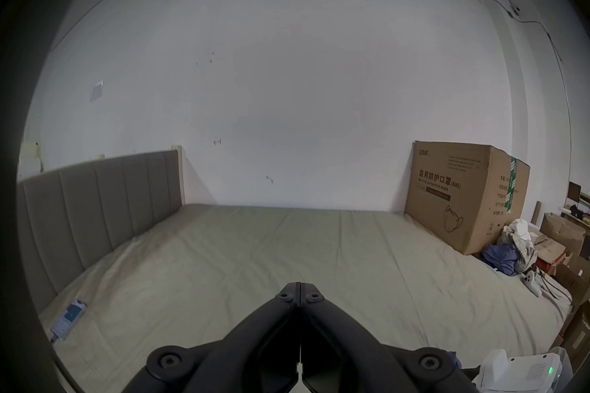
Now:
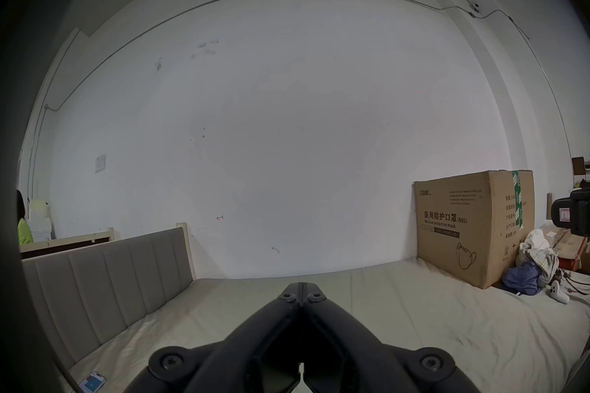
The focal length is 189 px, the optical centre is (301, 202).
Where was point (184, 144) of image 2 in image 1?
[190, 66]
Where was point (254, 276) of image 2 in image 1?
[244, 204]
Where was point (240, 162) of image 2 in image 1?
[246, 87]
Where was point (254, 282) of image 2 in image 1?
[245, 209]
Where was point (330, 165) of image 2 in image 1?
[337, 105]
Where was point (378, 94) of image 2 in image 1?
[397, 50]
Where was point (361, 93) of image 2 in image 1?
[381, 45]
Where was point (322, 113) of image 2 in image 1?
[338, 54]
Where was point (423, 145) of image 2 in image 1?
[431, 109]
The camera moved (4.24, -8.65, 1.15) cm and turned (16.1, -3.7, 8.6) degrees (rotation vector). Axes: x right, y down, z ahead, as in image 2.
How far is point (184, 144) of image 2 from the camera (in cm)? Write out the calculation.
In image 1: (190, 66)
Lens distortion: too large to triangulate
Depth ≈ 110.6 cm
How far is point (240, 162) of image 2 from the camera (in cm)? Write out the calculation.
In image 1: (246, 87)
Lens distortion: too large to triangulate
Depth ≈ 110.9 cm
